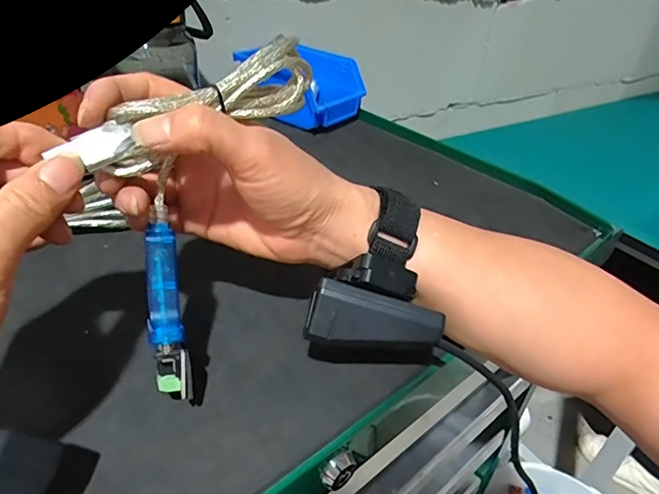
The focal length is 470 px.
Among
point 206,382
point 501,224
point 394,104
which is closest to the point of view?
point 206,382

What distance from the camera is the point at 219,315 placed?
0.31m

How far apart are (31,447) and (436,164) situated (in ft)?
1.43

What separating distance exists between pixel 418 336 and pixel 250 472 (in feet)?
0.34

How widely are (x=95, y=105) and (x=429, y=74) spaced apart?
30.97 inches

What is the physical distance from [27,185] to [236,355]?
0.14 m

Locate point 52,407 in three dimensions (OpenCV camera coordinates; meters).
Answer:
(-0.142, 0.082, 0.243)

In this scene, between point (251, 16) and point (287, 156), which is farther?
point (251, 16)

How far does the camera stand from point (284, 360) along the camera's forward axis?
0.908 feet

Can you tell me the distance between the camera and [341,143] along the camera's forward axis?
57.4 cm

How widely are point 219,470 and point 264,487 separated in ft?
0.07

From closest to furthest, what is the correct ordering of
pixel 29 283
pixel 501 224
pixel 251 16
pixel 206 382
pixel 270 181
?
pixel 270 181 < pixel 206 382 < pixel 29 283 < pixel 501 224 < pixel 251 16

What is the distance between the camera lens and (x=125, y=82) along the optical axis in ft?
0.75

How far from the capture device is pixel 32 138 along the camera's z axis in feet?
0.67

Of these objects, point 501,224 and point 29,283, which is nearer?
point 29,283

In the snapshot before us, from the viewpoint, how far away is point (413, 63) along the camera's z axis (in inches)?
33.77

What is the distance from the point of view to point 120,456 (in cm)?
21.9

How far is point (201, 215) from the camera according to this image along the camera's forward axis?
0.889 feet

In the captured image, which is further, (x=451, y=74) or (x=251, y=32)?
(x=451, y=74)

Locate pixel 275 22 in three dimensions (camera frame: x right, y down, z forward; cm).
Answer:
(-7.5, -30.9, 65.1)

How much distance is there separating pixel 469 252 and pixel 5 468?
0.23 m

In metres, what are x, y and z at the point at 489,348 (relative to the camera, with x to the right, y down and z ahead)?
(0.094, 0.059, 0.278)

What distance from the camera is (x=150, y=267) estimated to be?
0.759ft
